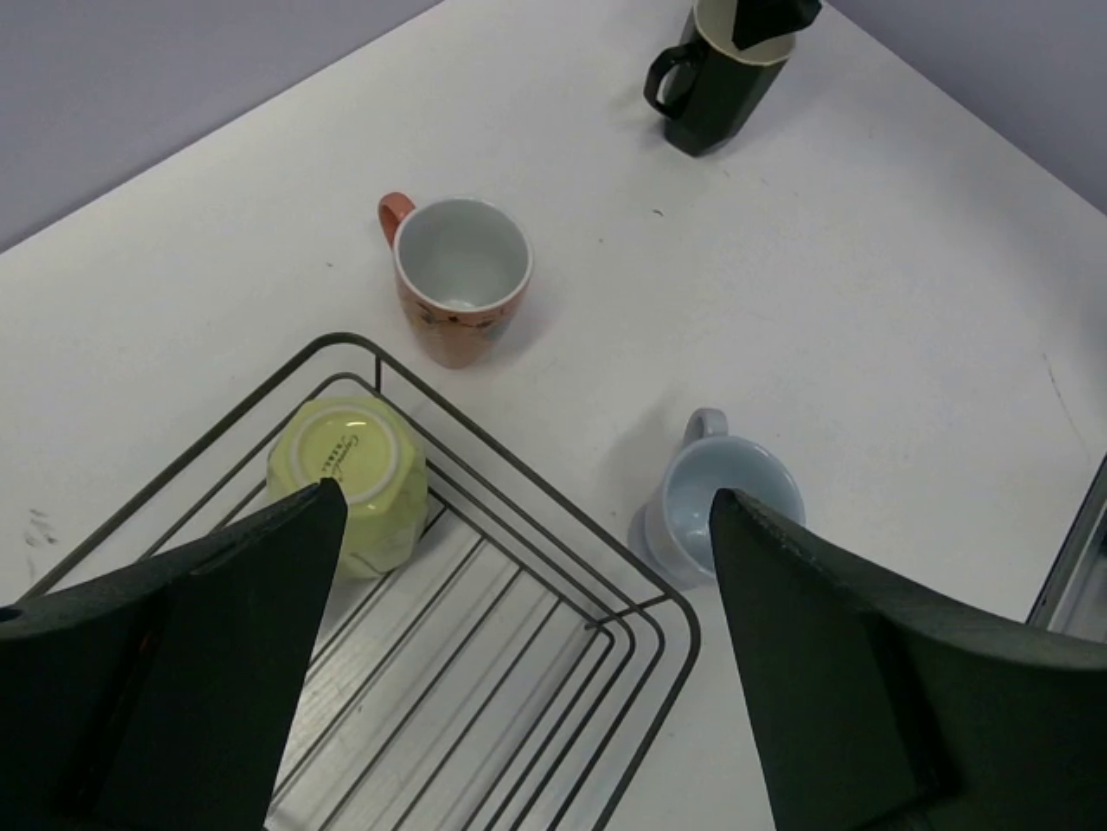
Which side edge of the image, right or left, would the black mug reach if pushed sideways along the longest route out?
A) left
B) right
A
For someone behind the camera facing the same way, is the black mug on their left-hand side?
A) no
B) yes
A
Plotting raw top-origin pixel (x, y) centers on a standard y-up chart, which point sits nearer the chart's top, the cup or the black mug?
A) the cup
B) the black mug
A
